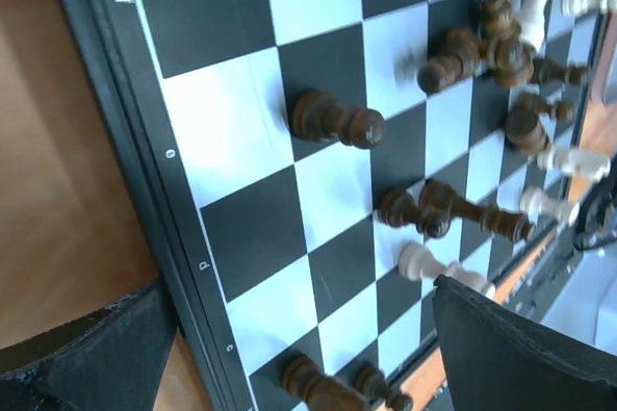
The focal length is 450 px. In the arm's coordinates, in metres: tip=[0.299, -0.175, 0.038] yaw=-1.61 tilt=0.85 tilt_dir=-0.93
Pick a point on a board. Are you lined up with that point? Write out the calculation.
Board: at (277, 250)
Spot straight below the gripper: (276, 267)
Error right in the picture ≈ 0.000 m
Error up in the picture ≈ 0.007 m
Picture right, in the arm's axes = (cos(yaw), sin(yaw)) = (cos(-1.61), sin(-1.61)) = (-0.039, -0.999)
Picture up, in the arm's axes = (-sin(yaw), cos(yaw)) = (0.999, -0.039)
Move = error right × picture right + error up × picture up = 0.000 × (-0.039, -0.999) + 0.007 × (0.999, -0.039) = (0.007, 0.000) m
Target = tip + move = (0.299, -0.175) + (0.007, 0.000) = (0.306, -0.175) m
Distance to move = √(0.007² + 0.000²) = 0.007 m
Lined up (within 0.02 m)? 0.007 < 0.02, so yes
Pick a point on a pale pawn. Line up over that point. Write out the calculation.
Pale pawn: at (421, 267)
Spot straight below the gripper: (276, 267)
Error right in the picture ≈ 0.077 m
Error up in the picture ≈ -0.022 m
Picture right, in the arm's axes = (cos(yaw), sin(yaw)) = (cos(-1.61), sin(-1.61)) = (-0.039, -0.999)
Picture up, in the arm's axes = (-sin(yaw), cos(yaw)) = (0.999, -0.039)
Move = error right × picture right + error up × picture up = 0.077 × (-0.039, -0.999) + (-0.022) × (0.999, -0.039) = (-0.025, -0.076) m
Target = tip + move = (0.299, -0.175) + (-0.025, -0.076) = (0.274, -0.251) m
Distance to move = √((-0.025)² + (-0.076)²) = 0.080 m
Lined up to begin with (within 0.02 m)? 0.080 ≥ 0.02, so no
